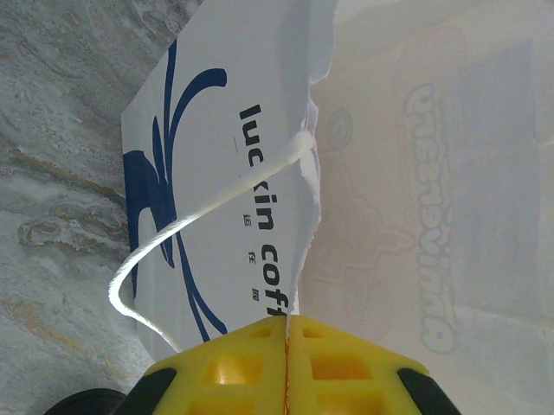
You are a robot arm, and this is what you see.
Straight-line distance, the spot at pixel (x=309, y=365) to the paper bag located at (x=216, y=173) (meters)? 0.081 meters.
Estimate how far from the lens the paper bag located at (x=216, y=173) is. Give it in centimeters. 12.7 centimeters.
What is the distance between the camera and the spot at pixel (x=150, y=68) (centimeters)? 33.0 centimeters.
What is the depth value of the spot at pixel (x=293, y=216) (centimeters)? 8.9 centimeters.
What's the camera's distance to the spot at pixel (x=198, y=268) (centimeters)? 14.8 centimeters.
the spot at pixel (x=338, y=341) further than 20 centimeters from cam Nope.
